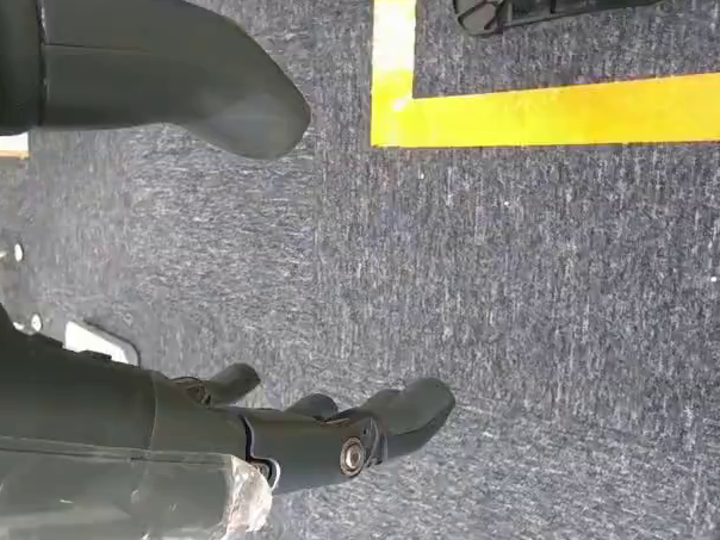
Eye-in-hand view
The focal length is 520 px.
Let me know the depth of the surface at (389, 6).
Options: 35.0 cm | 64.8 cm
64.8 cm
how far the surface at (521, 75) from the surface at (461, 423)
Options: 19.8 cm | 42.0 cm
42.0 cm
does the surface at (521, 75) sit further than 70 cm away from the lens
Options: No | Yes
No
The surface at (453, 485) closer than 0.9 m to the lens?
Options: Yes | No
Yes
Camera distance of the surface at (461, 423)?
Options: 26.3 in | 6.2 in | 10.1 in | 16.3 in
26.3 in
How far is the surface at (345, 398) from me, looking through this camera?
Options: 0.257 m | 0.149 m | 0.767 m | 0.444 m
0.767 m
